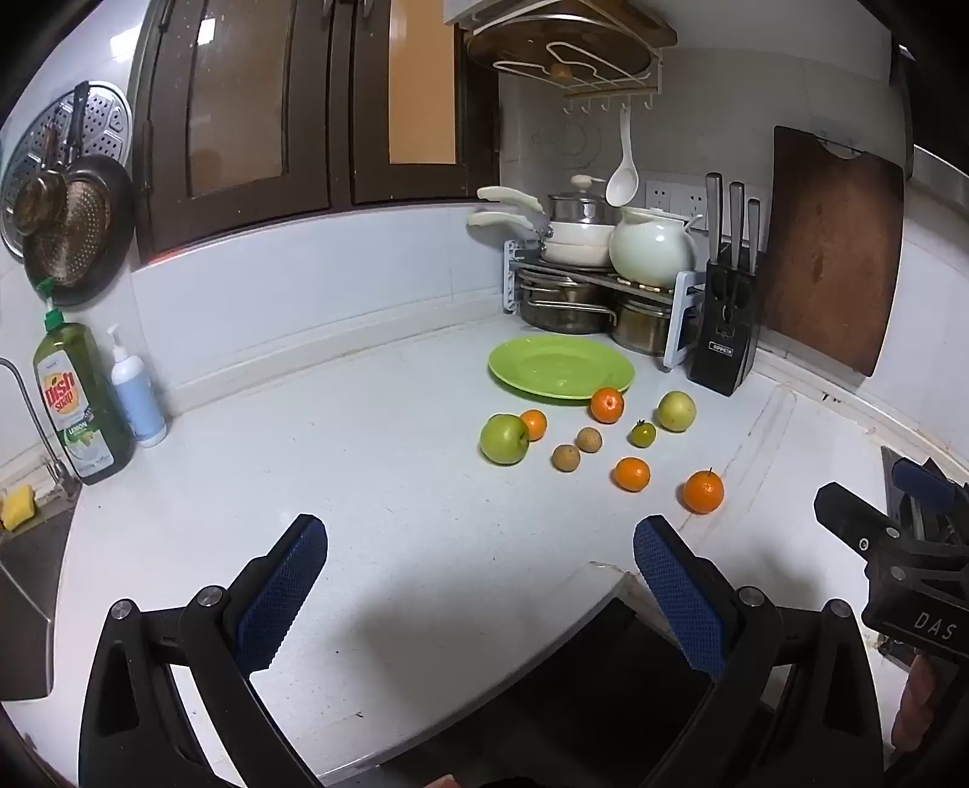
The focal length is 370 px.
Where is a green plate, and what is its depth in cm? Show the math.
Position in the image: (559, 367)
Opposite edges: (487, 359), (635, 376)
Span in the image = √((635 - 487)² + (376 - 359)²) = 149 px
Actual span ≈ 22.3 cm
Depth = focal length · actual span / span in the image = 370 · 22.3 / 149 = 55.4 cm
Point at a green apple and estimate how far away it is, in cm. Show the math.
Position in the image: (504, 439)
Opposite edges: (500, 465), (509, 414)
Span in the image = √((509 - 500)² + (465 - 414)²) = 52 px
Actual span ≈ 5.1 cm
Depth = focal length · actual span / span in the image = 370 · 5.1 / 52 = 36.3 cm
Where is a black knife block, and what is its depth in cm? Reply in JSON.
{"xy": [724, 339], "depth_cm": 48.3}
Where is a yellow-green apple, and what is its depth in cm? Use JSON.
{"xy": [676, 411], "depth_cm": 40.2}
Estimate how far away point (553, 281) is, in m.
0.66
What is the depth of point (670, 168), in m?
0.57
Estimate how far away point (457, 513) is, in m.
0.32
